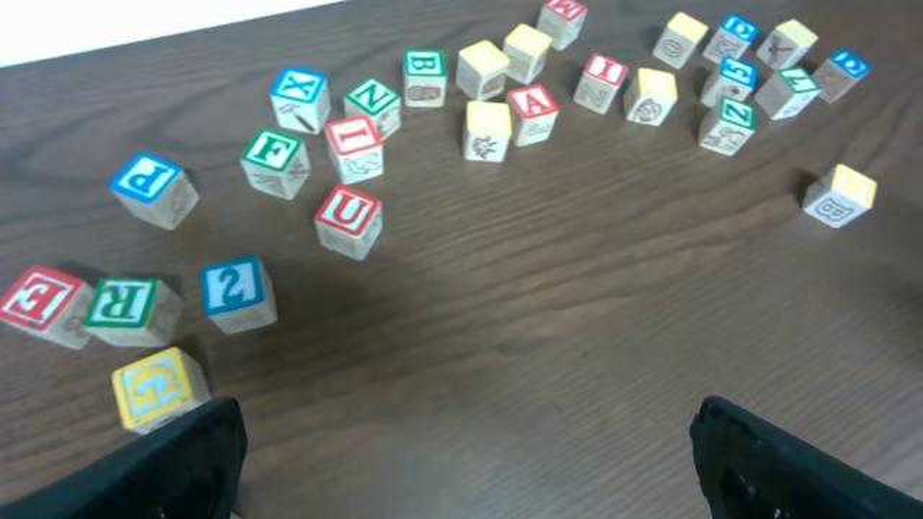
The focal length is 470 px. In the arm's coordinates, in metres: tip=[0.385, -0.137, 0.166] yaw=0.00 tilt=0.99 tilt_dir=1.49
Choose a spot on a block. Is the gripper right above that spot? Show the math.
Block: at (532, 108)
Where the gripper would land: (418, 488)
Error right in the image ~ 0.066 m
Error up in the image ~ 0.248 m
Image right, in the arm's axes = (cos(yaw), sin(yaw)) = (cos(0.00), sin(0.00)) = (1.000, 0.000)
Image up, in the arm's axes = (-sin(yaw), cos(yaw)) = (0.000, 1.000)
Move = error right * image right + error up * image up = 0.066 * (1.000, 0.000) + 0.248 * (0.000, 1.000) = (0.066, 0.248) m
Target = tip + move = (0.385, -0.137) + (0.066, 0.248) = (0.451, 0.111) m
Length of the move = sqrt(0.066**2 + 0.248**2) = 0.257 m
Lined up (within 0.02 m)? 0.257 >= 0.02, so no
